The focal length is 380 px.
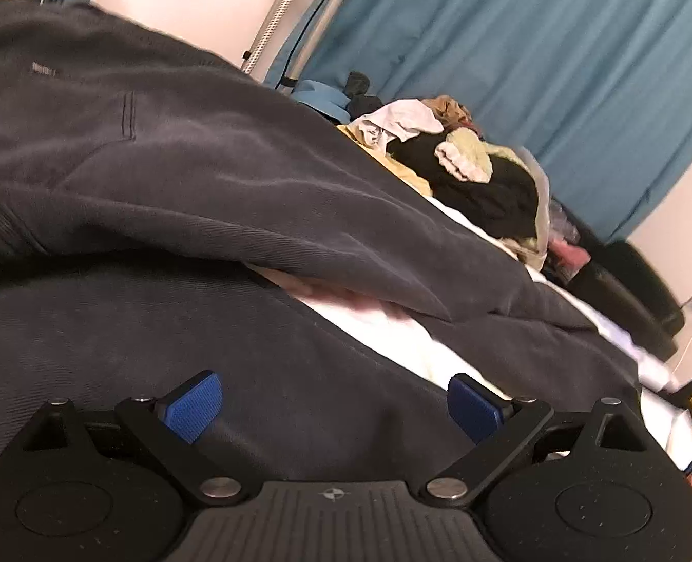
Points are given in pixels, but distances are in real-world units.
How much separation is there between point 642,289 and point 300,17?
5.452 ft

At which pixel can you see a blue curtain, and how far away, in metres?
[544, 44], 1.087 metres

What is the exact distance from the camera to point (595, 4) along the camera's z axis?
3.048 ft

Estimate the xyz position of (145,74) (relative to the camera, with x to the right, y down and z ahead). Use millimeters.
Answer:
(-153, -160, 235)

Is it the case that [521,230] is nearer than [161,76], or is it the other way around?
[161,76]

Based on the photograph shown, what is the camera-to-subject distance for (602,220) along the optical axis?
153.6cm

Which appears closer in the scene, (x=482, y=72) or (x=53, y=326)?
(x=53, y=326)

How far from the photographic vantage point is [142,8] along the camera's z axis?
1.07m

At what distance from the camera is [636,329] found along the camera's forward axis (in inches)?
38.07

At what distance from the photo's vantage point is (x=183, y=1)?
1.07 meters

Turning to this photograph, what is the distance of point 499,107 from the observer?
1275mm

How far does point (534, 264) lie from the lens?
1074 mm

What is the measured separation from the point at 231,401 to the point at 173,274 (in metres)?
0.07

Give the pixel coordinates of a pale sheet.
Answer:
(390,331)

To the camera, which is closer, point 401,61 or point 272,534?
point 272,534

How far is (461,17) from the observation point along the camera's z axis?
42.27 inches

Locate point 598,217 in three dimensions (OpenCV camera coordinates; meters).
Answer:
(1.205, -0.301, 1.529)

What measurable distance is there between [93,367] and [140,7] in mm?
1614

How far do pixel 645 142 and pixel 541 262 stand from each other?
93.5 cm
